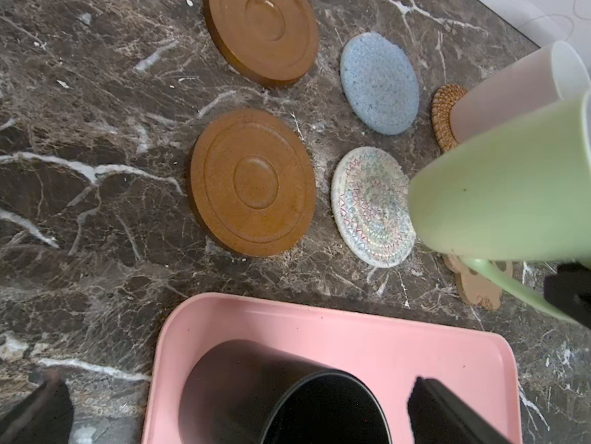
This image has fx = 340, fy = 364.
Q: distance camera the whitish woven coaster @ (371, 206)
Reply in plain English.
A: The depth of the whitish woven coaster @ (371, 206) is 333 mm.
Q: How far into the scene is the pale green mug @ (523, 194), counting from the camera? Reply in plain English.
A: The camera depth at the pale green mug @ (523, 194) is 201 mm.
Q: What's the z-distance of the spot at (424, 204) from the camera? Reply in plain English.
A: The spot at (424, 204) sits 249 mm from the camera.
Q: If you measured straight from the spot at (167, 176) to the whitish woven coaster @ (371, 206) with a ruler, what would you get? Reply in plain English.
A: The spot at (167, 176) and the whitish woven coaster @ (371, 206) sit about 189 mm from each other.
